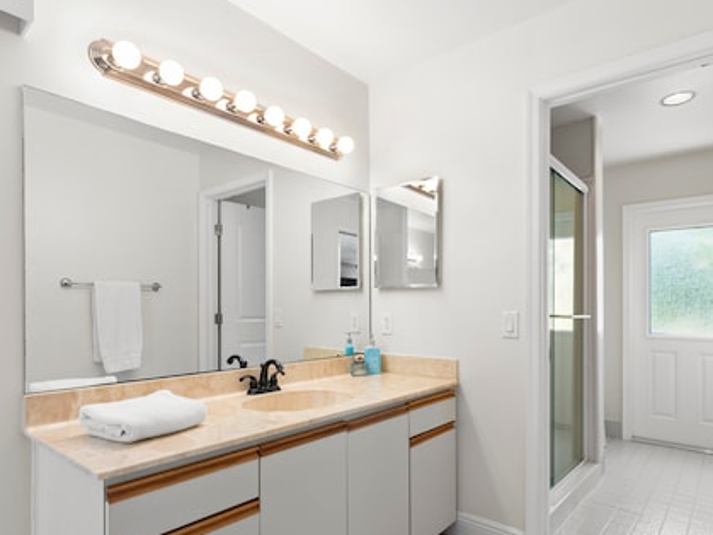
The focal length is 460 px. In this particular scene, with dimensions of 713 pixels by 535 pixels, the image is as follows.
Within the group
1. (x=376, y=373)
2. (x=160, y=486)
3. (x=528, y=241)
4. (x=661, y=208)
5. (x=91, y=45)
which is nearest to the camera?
(x=160, y=486)

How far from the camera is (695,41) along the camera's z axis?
1.70 meters

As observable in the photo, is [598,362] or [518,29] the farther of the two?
[598,362]

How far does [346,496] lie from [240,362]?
725 millimetres

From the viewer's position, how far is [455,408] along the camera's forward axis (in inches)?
87.0

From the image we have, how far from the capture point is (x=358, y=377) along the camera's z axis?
2.38 m

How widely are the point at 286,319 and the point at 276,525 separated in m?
1.02

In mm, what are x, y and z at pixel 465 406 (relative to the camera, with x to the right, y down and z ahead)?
(531, 677, 2202)

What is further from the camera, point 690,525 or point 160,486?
point 690,525

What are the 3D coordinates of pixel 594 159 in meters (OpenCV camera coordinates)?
(1.54, -0.69, 3.02)

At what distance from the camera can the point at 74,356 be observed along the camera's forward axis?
1.50 m

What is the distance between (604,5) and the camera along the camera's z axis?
76.1 inches

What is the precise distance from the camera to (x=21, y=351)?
140 centimetres

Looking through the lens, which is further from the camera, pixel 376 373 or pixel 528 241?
pixel 376 373

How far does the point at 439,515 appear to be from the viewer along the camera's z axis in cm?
206

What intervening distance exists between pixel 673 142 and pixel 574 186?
121 cm

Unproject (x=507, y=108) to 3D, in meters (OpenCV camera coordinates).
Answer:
(0.70, -0.72, 2.17)

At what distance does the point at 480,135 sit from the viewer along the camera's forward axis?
2.25m

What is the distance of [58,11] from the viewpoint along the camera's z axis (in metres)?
1.55

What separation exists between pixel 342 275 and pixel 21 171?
147cm

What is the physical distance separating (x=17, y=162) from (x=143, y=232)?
1.35 ft

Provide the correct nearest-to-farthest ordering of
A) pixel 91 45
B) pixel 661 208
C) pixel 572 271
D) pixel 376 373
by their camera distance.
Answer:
pixel 91 45
pixel 376 373
pixel 572 271
pixel 661 208

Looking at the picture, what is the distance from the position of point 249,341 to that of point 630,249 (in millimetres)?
3390
